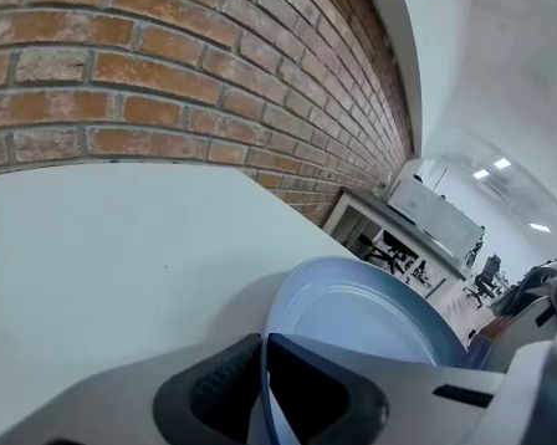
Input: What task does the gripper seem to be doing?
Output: It seems to be gripping a plate by its rim, to pick it up or put it down.
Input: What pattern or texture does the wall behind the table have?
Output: Reddish-brown brickwork
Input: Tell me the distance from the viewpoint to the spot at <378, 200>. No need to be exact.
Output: About 48 inches.
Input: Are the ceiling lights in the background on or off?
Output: On
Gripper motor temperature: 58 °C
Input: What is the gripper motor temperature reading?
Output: 58 °C
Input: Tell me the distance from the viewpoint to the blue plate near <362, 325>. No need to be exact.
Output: 7 inches, roughly.
